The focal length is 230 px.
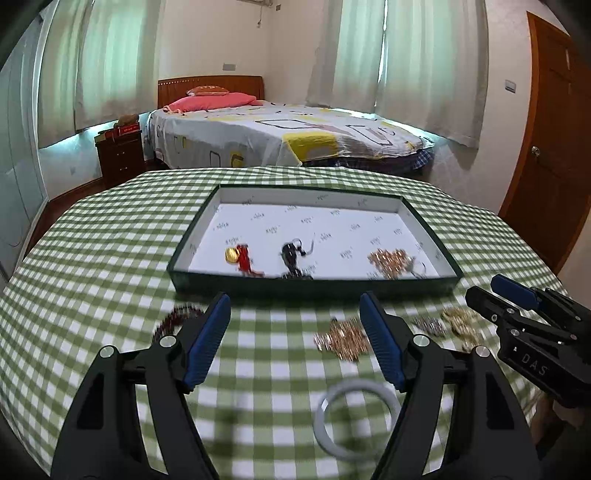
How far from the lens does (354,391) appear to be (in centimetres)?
14.7

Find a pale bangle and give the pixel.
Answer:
(357,421)

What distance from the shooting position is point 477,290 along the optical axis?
0.13 meters

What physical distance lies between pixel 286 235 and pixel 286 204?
0.09 meters

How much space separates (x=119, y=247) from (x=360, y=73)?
2049mm

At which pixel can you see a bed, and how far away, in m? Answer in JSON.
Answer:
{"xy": [296, 137], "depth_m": 0.610}

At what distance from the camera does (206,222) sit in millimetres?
309

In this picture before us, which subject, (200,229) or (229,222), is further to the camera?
(229,222)

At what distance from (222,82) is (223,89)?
40.6 cm

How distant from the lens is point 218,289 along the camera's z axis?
0.21 metres

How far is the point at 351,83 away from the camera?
160.3 centimetres

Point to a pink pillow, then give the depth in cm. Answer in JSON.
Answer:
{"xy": [214, 102], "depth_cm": 174.6}

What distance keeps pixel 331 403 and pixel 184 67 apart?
9.247 ft

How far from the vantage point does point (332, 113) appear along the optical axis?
161.1cm

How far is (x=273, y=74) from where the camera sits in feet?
7.53

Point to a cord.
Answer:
[292, 255]

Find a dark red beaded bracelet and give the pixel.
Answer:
(177, 319)

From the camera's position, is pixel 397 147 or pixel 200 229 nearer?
pixel 200 229

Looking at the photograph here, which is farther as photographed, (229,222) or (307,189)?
(307,189)

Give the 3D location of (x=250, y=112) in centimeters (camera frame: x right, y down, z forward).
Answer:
(-27.3, -75.5, 120.7)

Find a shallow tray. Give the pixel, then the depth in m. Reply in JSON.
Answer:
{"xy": [314, 288], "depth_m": 0.208}

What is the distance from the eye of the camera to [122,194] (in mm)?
401

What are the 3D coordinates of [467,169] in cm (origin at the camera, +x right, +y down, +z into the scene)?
(128.5, -51.7, 129.8)
